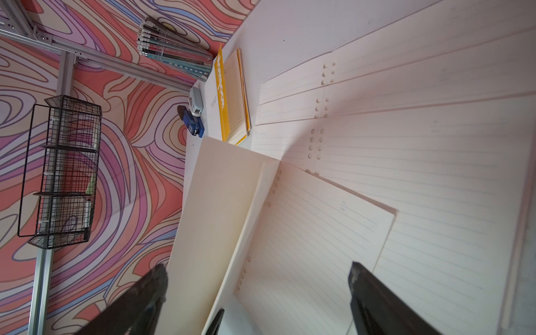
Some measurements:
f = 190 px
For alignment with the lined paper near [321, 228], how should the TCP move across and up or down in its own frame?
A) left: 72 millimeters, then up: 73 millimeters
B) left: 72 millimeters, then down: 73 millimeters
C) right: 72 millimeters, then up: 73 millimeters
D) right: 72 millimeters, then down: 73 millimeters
D
